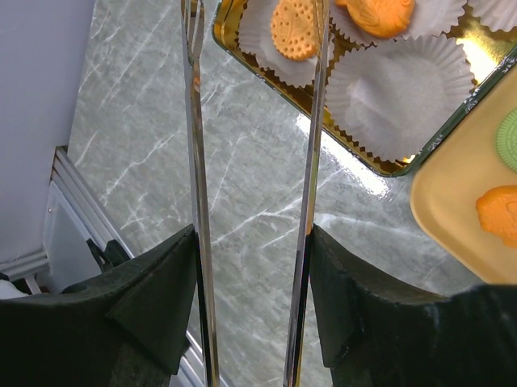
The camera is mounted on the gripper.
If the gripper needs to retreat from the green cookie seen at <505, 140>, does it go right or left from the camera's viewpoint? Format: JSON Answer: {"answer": "left"}
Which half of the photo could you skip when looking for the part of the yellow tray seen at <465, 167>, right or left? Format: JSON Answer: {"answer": "left"}
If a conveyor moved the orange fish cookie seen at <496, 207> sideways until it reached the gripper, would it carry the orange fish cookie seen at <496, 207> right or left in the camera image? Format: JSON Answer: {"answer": "left"}
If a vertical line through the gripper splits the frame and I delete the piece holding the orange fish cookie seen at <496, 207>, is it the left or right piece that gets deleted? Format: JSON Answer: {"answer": "right"}
